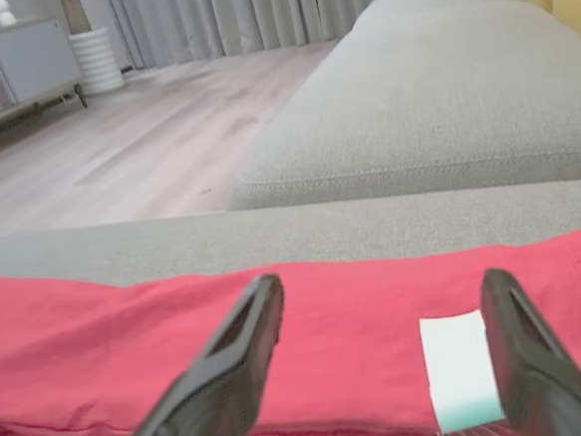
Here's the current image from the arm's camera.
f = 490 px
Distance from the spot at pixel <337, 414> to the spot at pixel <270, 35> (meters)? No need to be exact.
3.76 metres
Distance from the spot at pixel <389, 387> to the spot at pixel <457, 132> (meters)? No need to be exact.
0.41 metres
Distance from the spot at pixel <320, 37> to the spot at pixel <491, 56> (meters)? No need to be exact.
3.05 metres
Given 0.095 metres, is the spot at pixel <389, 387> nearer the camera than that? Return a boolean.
False
